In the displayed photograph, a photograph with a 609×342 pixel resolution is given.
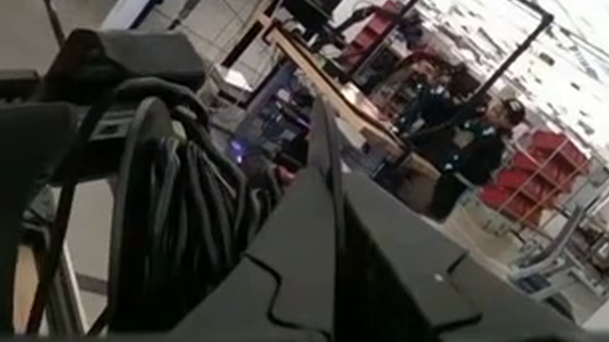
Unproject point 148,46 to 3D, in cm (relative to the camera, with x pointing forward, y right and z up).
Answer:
(16.9, -4.2, 3.4)

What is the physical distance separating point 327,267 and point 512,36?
3742 millimetres

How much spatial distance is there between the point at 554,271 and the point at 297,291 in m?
4.763

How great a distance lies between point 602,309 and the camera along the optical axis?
464.0cm

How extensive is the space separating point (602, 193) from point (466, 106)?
5.982ft

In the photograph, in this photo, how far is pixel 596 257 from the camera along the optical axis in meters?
4.783

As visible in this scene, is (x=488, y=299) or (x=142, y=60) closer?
(x=488, y=299)

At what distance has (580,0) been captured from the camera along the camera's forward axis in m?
4.652

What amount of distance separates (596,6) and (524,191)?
143.9 centimetres

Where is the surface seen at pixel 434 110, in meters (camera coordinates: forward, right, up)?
(3.586, 0.714, 0.344)

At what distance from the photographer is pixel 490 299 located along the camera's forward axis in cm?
6.6

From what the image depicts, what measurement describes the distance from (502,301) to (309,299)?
0.019 m

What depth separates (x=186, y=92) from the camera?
17.2cm

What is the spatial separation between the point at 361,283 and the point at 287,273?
0.055ft

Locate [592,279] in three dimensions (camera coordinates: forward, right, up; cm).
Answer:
(475.0, 201.2, -74.4)

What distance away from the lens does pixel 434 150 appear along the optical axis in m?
3.635

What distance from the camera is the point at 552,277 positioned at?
444.8 cm

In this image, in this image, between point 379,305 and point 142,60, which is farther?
point 142,60

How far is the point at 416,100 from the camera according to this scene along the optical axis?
3.578m

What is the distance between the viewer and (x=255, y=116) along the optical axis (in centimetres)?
367.1
